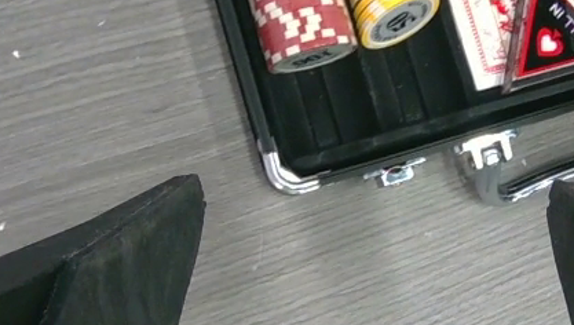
Depth of point (247, 127) from the viewer in millimetres?

280 mm

How far is point (413, 83) from where the picture was taken in millimetres?

279 mm

How far away does point (321, 48) sit from the point where this was shot in millimetres?

243 mm

Say the depth of point (380, 280). (in millimetres)

279 mm

Depth reading at point (110, 97) in millimetres?

275 mm

What depth does the camera see point (410, 182) at in millimetres?

284 mm

Can you measure point (321, 48) to point (247, 127) in millimetres?

57 mm

What's the camera depth reading for point (450, 291) in millimetres?

282 mm

